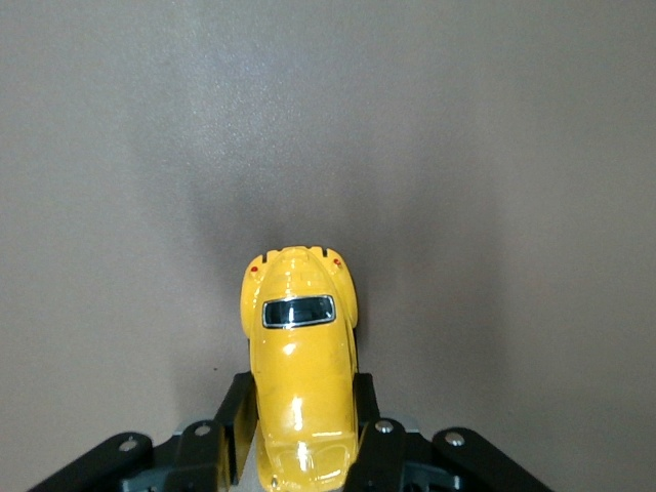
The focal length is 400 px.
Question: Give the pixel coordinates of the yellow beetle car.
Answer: (299,359)

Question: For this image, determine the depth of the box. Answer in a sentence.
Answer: No box in view, so I can't say.

